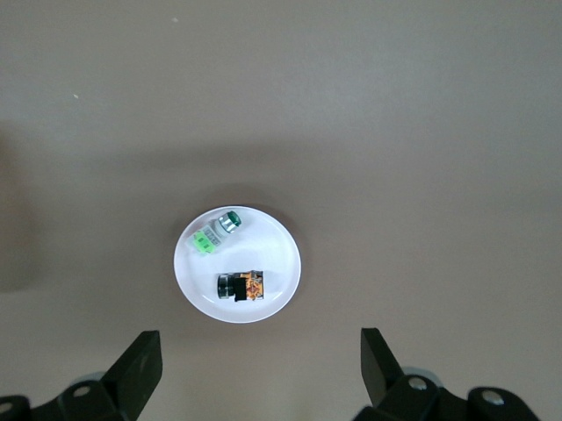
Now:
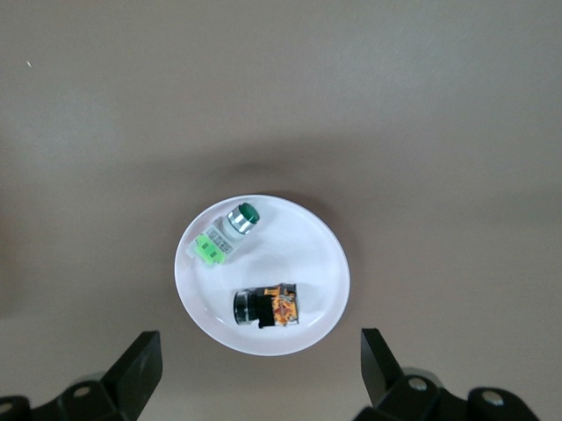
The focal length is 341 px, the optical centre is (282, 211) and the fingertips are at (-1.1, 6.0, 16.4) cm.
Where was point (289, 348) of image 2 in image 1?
[255, 317]
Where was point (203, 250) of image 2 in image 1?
[199, 243]
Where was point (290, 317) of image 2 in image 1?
[257, 294]
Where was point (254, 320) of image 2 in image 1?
[231, 296]
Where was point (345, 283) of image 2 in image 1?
[297, 272]
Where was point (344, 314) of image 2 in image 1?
[295, 294]
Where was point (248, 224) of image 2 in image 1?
[233, 226]
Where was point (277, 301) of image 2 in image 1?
[249, 282]
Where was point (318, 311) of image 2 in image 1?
[277, 292]
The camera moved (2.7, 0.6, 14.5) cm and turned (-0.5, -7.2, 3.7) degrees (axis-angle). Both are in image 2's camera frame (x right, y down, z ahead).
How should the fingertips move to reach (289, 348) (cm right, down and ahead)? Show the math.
In image 1: (255, 317)
Lens distortion: small
Corrected for the turn = (255, 317) rotated by (0.5, 7.2, -3.7) degrees = (305, 314)
Disparity in y = 314 - 348 = -34 px
Pixels from centre = 314 - 211 = 103 px
Depth = (focal length × move down - pixels from centre × move ahead) / disparity = (341 × 0.6 - 103 × 14.5) / (-34) = (204.6 - 1493.5) / (-34) = -1288.9 / (-34) = 37.9 cm
Right of the camera = (x - centre x) × depth / focal length = (289 - 282) × 37.9 / 341 = 0.8 cm
Down from the camera = (y - centre y) × depth / focal length = (348 - 211) × 37.9 / 341 = 15.2 cm
Offset = (right, down, depth) - fingertips = (0.8, 15.2, 37.9) - (-1.1, 6.0, 16.4) = (1.9, 9.2, 21.5) cm
Between the fingers? no
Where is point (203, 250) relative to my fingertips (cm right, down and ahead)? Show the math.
In image 1: (199, 243)
Lens distortion: small
Corrected for the turn = (199, 243) rotated by (0.5, 7.2, -3.7) degrees = (245, 243)
Disparity in x = 245 - 203 = 42 px
Pixels from centre = 245 - 282 = -37 px
Depth = (focal length × move right - pixels from centre × move ahead) / disparity = (341 × 2.7 - (-37) × 14.5) / 42 = (920.7 - (-536.5)) / 42 = 1457.2 / 42 = 34.7 cm
Right of the camera = (x - centre x) × depth / focal length = (203 - 282) × 34.7 / 341 = -8.0 cm
Down from the camera = (y - centre y) × depth / focal length = (250 - 211) × 34.7 / 341 = 4.0 cm
Offset = (right, down, depth) - fingertips = (-8.0, 4.0, 34.7) - (-1.1, 6.0, 16.4) = (-6.9, -2.0, 18.3) cm
Between the fingers? no
